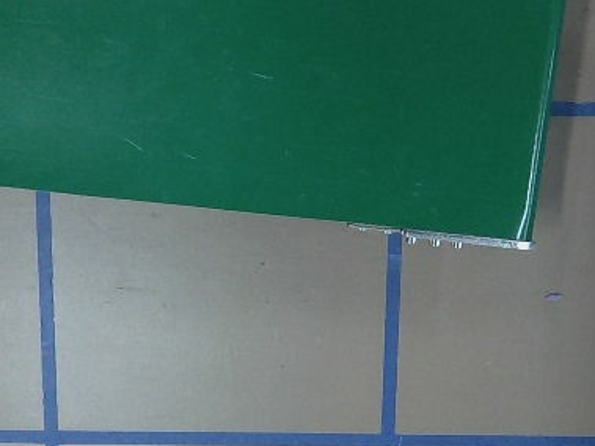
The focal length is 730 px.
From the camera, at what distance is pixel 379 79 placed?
42.7cm

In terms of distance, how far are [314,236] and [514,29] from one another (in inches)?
7.47

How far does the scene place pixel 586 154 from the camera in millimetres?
498

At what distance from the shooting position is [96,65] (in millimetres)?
434

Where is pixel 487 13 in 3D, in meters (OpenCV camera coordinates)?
(0.110, -0.121, 0.420)

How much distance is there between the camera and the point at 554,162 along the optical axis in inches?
19.65

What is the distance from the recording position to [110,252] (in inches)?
20.35

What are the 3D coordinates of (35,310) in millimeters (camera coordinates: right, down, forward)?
(-186, 62, 524)

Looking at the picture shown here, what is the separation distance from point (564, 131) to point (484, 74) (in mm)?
107

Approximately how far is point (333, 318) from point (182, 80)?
196 millimetres

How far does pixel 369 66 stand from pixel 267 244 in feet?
0.494

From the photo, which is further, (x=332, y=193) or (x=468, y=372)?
(x=468, y=372)

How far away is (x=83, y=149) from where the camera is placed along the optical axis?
0.439 meters

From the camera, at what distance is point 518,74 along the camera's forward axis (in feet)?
1.387

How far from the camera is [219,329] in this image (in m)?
0.521

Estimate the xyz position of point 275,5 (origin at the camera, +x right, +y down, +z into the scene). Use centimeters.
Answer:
(-1.2, -12.5, 42.6)

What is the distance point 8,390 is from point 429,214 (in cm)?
33.0

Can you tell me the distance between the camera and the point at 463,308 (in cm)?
51.3

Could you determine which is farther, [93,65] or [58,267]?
[58,267]

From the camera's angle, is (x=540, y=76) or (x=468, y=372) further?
(x=468, y=372)

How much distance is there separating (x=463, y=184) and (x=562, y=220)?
11.6cm
